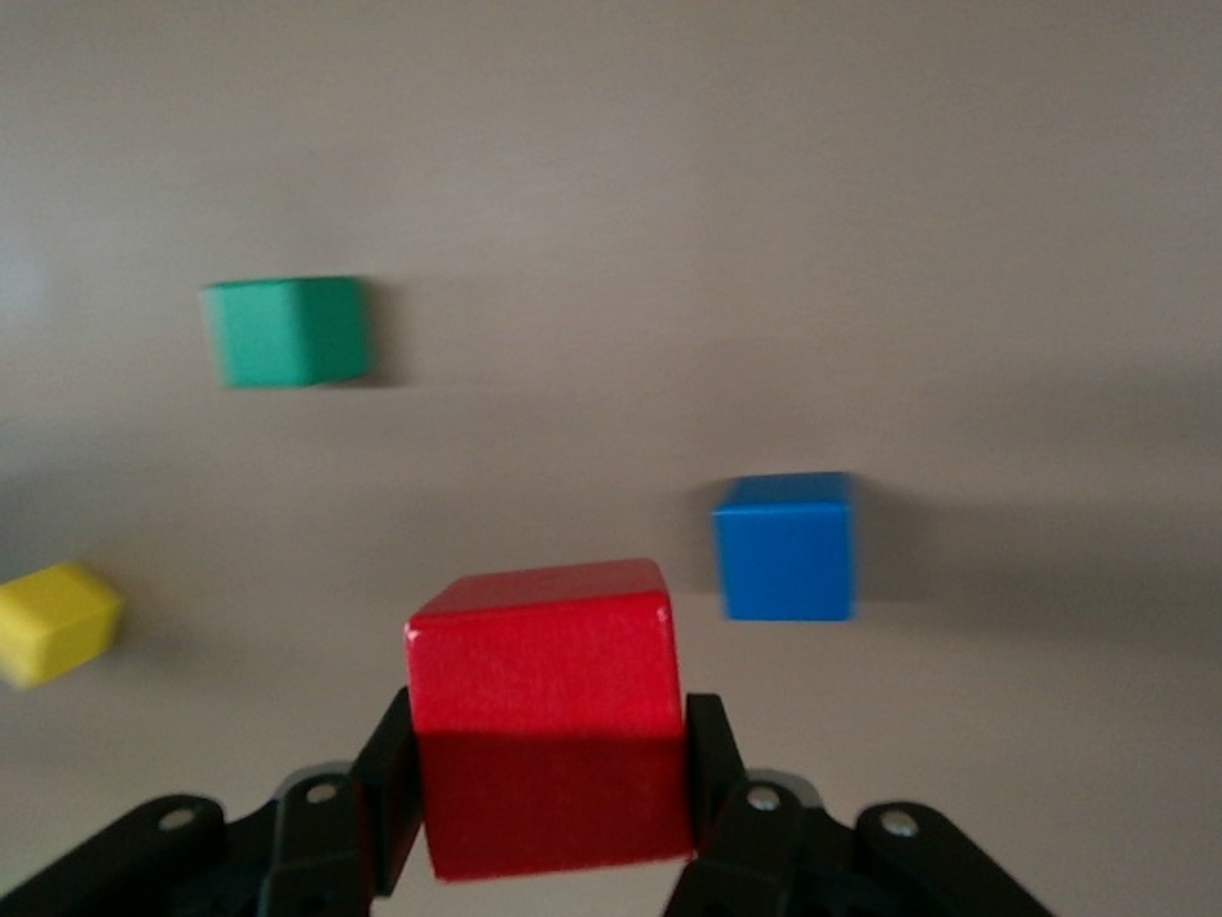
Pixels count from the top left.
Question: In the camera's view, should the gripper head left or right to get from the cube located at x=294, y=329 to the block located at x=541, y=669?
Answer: right

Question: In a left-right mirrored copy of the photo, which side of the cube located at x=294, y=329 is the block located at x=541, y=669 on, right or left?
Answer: left

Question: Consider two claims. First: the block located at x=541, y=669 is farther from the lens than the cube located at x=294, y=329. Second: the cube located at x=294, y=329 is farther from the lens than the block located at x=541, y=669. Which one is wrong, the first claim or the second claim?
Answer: the first claim

